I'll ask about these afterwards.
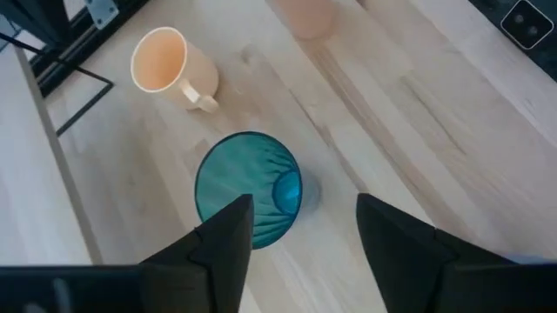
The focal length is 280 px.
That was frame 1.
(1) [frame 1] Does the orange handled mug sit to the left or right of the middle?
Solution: left
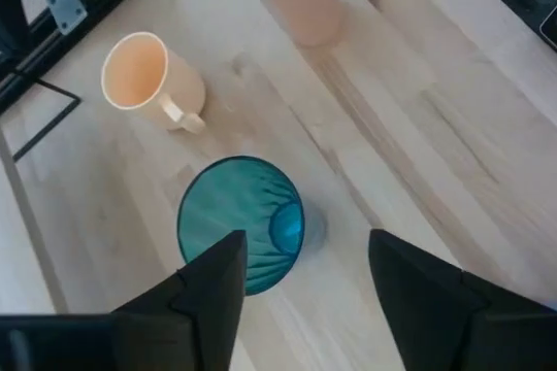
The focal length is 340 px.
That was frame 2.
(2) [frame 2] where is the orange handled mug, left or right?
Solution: left
